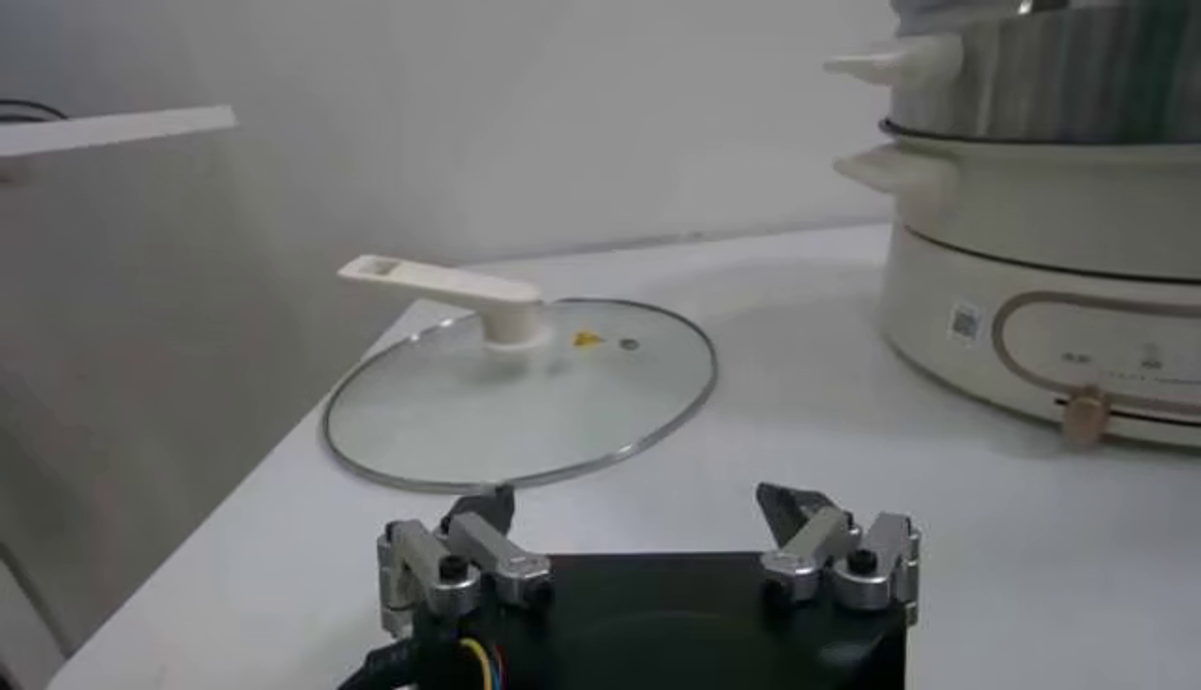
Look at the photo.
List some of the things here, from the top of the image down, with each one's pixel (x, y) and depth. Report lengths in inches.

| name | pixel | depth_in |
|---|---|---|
| stainless steel steamer pot | [1064, 72] | 10.4 |
| white shelf | [57, 135] | 16.2 |
| white electric cooker | [1044, 261] | 11.6 |
| glass pot lid | [438, 409] | 17.1 |

